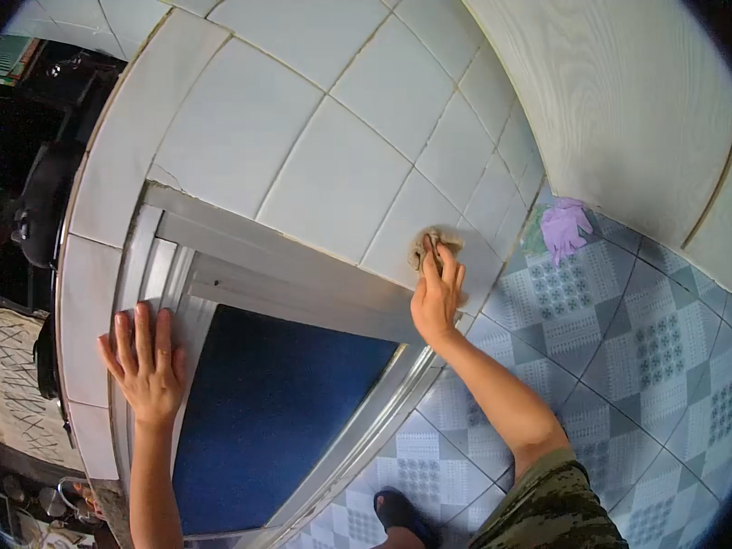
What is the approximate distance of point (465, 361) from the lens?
1.197 feet

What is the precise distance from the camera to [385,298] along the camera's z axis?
1.488ft

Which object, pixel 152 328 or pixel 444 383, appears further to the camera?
pixel 444 383

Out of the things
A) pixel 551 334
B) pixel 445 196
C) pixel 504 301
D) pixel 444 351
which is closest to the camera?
pixel 444 351

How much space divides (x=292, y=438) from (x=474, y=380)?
1.502 ft

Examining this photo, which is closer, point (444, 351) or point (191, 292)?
point (191, 292)

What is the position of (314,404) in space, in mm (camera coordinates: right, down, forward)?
(-110, 282, 560)

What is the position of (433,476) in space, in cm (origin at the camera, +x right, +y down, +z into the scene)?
(18.6, 53.3, 59.2)

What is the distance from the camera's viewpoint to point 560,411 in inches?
18.15

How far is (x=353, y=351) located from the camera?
0.549 m

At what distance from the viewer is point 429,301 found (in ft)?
1.319

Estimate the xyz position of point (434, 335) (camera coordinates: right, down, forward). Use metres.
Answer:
(0.101, 0.087, 0.395)

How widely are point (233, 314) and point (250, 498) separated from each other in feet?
2.094

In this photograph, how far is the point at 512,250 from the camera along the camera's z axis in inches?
24.93

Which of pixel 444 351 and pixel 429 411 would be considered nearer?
pixel 444 351

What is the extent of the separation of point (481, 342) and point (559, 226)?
0.343 m

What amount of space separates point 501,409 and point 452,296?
0.181 m

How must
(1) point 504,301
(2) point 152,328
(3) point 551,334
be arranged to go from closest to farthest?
(2) point 152,328
(3) point 551,334
(1) point 504,301

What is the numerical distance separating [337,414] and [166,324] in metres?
0.446

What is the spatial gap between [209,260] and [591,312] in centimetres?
70.8

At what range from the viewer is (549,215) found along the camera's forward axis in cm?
55.7

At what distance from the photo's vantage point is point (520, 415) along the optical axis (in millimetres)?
285

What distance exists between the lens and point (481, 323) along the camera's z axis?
65.4 centimetres
